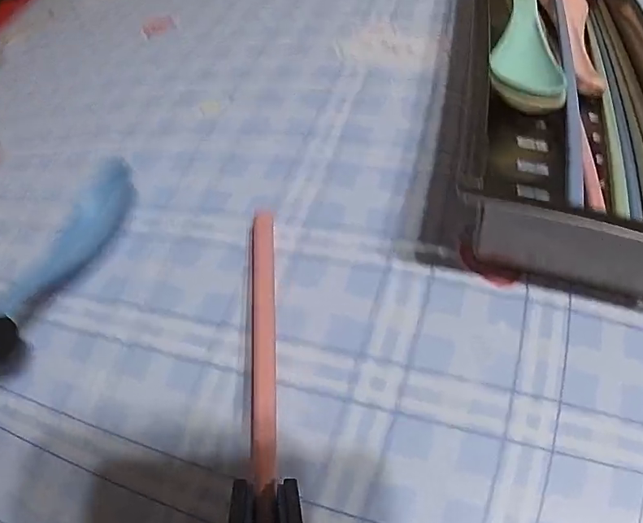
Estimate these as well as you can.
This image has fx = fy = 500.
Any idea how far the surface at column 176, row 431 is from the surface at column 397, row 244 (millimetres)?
roughly 104 mm

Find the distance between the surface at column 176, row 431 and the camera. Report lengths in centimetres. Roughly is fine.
roughly 16 cm

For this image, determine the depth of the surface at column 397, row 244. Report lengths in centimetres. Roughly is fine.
roughly 19 cm

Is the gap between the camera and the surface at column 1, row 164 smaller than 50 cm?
yes

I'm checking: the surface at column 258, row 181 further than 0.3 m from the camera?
no

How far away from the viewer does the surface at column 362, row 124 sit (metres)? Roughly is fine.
roughly 0.23 m

